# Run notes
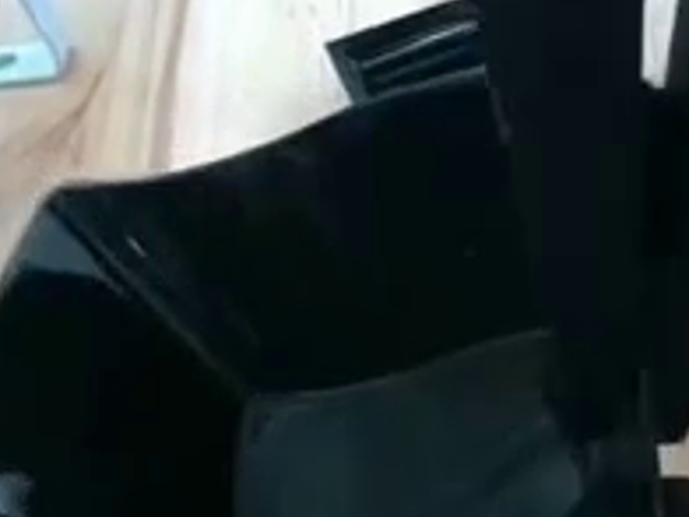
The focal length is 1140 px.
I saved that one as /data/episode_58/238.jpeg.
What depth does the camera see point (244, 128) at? Relative to the camera, point (244, 128) sits at a depth of 0.331 metres.
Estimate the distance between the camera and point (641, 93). The estimated depth of point (641, 93) from the camera is 0.086 metres.
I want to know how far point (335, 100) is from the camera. Seen from the camera, point (335, 100) lies at a depth of 0.331 metres.
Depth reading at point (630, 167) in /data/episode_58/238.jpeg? The range from the camera to point (630, 167) in /data/episode_58/238.jpeg is 0.090 metres.
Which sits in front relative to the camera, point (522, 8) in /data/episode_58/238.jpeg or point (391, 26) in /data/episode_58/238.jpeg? For point (522, 8) in /data/episode_58/238.jpeg versus point (391, 26) in /data/episode_58/238.jpeg, closer to the camera is point (522, 8) in /data/episode_58/238.jpeg.
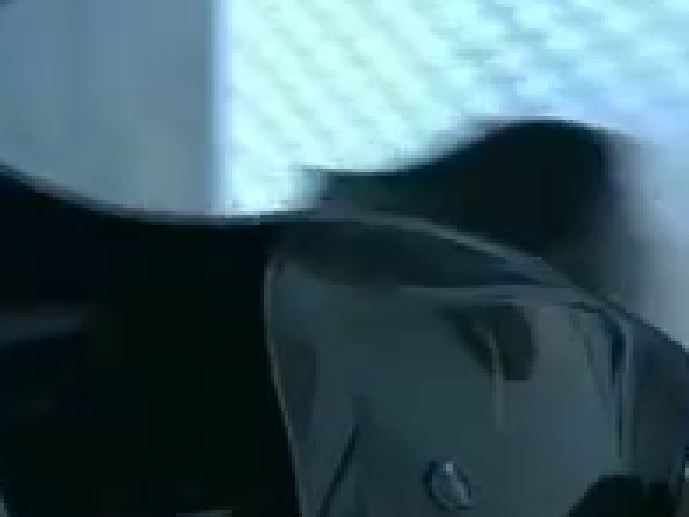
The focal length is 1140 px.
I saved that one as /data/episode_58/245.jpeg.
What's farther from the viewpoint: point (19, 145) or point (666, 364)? Depth comparison of point (19, 145) and point (666, 364): the farther is point (19, 145).
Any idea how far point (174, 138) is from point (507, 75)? The Euclidean distance from point (174, 138) to point (507, 75) measures 2.035 metres.
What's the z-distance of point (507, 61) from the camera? The distance between the lens and point (507, 61) is 0.257 metres.
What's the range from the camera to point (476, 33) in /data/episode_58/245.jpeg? The distance between the camera and point (476, 33) in /data/episode_58/245.jpeg comes out to 0.266 metres.
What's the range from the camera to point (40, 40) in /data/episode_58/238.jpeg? The distance from the camera to point (40, 40) in /data/episode_58/238.jpeg is 0.373 metres.
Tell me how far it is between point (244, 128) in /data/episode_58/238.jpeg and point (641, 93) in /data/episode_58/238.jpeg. Straight-line distance, point (244, 128) in /data/episode_58/238.jpeg to point (641, 93) in /data/episode_58/238.jpeg: 0.251 metres.
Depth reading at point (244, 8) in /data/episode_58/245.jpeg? The camera sees point (244, 8) in /data/episode_58/245.jpeg at a depth of 0.340 metres.
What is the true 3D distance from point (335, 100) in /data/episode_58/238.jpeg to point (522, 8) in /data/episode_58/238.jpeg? Going straight from point (335, 100) in /data/episode_58/238.jpeg to point (522, 8) in /data/episode_58/238.jpeg covers 0.249 metres.
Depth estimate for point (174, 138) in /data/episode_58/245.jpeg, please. Point (174, 138) in /data/episode_58/245.jpeg has a depth from the camera of 2.254 metres.
